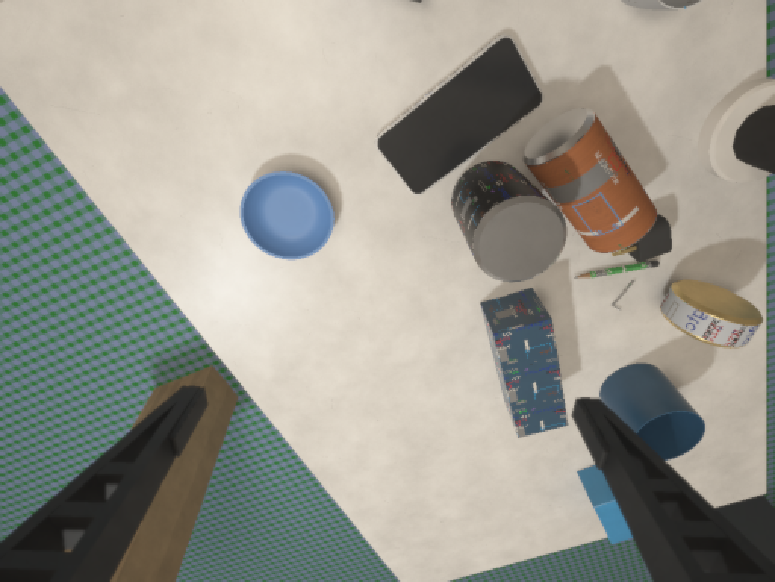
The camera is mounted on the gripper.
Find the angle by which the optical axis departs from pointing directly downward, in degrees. 30
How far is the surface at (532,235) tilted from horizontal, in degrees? 0
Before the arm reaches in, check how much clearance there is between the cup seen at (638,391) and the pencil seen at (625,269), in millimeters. 139
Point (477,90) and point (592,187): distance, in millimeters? 128
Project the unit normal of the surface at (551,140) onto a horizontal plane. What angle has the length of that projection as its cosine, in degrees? 0
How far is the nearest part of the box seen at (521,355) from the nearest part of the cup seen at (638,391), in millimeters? 67
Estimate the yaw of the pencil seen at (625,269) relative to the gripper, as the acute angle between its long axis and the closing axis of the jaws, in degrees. 11
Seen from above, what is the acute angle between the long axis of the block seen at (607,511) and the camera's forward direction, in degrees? 24
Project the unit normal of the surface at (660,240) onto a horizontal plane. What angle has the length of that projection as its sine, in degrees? 1
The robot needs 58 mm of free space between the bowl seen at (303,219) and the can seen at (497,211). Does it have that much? yes
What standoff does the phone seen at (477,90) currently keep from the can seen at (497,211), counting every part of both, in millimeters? 8
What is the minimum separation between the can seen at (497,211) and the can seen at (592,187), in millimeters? 6
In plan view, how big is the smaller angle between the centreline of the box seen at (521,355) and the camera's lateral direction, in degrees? 73
